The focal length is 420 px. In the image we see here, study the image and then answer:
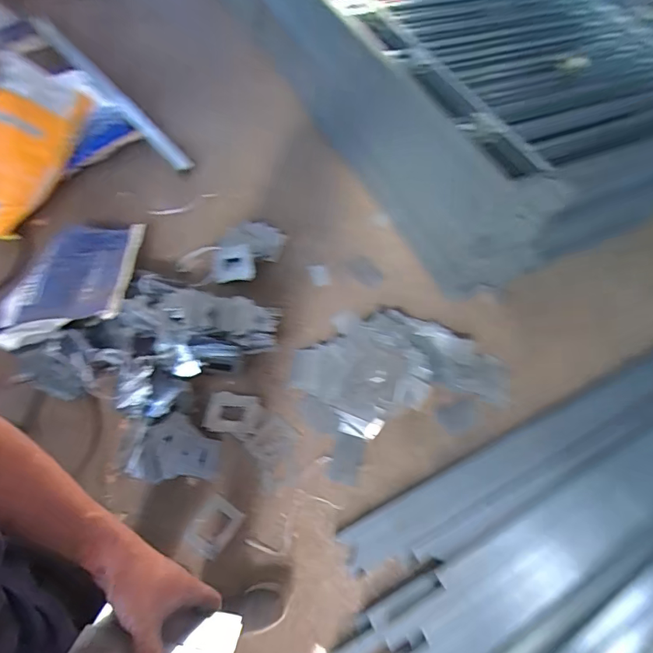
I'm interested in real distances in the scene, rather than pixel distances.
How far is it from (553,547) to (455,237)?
3.919 ft

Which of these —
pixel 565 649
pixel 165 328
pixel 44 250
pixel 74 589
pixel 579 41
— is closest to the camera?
pixel 74 589

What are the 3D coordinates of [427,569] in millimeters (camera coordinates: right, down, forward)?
(286, 693, 1196)

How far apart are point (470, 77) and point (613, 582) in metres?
1.914

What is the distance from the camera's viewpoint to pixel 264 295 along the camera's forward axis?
1701 millimetres

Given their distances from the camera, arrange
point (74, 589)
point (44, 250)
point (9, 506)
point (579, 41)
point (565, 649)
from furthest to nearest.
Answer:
point (579, 41), point (44, 250), point (565, 649), point (74, 589), point (9, 506)

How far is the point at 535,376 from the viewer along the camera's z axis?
1715 mm

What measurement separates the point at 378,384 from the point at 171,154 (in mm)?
1465

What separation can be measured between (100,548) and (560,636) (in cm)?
125.4

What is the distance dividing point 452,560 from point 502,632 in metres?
0.200

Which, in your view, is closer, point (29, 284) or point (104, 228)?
point (29, 284)

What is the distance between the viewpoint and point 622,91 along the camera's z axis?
1652 millimetres

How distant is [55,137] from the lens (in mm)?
1744

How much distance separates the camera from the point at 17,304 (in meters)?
1.452

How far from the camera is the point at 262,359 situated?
1.480m

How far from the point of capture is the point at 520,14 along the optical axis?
1970 millimetres

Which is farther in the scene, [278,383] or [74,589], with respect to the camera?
[278,383]

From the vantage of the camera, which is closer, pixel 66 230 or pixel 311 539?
pixel 311 539

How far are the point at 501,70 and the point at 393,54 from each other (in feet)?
1.522

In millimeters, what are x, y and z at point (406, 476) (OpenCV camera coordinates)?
(259, 483, 1356)

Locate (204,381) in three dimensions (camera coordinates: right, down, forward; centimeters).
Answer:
(-42.5, 19.0, 146.2)

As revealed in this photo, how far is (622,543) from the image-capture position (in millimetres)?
1250

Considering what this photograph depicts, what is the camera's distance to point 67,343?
4.659 feet
